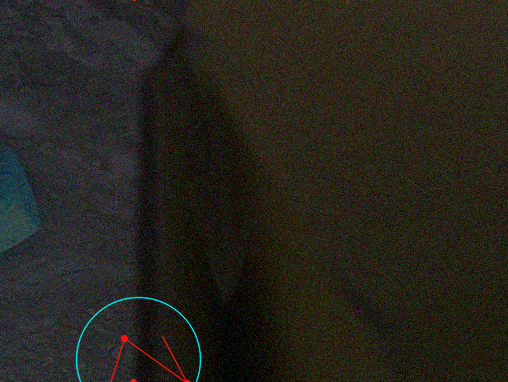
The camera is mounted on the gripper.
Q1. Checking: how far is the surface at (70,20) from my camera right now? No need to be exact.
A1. Seen from the camera, the surface at (70,20) lies at a depth of 243mm.

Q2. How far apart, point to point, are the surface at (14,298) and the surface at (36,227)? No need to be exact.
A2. The 3D distance between the surface at (14,298) and the surface at (36,227) comes to 37mm.

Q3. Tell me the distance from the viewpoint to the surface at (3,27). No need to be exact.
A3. In camera coordinates, the surface at (3,27) has a depth of 236mm.

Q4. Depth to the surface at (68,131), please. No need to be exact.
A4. The surface at (68,131) has a depth from the camera of 239mm.

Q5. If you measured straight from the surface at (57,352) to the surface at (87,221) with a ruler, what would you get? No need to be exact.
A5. Measured in 3D, the distance from the surface at (57,352) to the surface at (87,221) is 55mm.

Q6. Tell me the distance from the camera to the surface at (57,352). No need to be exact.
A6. The depth of the surface at (57,352) is 231mm.

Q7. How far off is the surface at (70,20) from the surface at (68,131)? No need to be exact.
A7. A straight line from the surface at (68,131) to the surface at (70,20) would be 50mm long.

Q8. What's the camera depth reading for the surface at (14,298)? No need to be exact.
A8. The camera is separated from the surface at (14,298) by 229mm.

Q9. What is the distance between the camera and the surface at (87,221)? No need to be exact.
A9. The distance from the camera to the surface at (87,221) is 238mm.

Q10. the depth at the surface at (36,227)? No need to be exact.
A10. In this image, the depth of the surface at (36,227) is roughly 214mm.

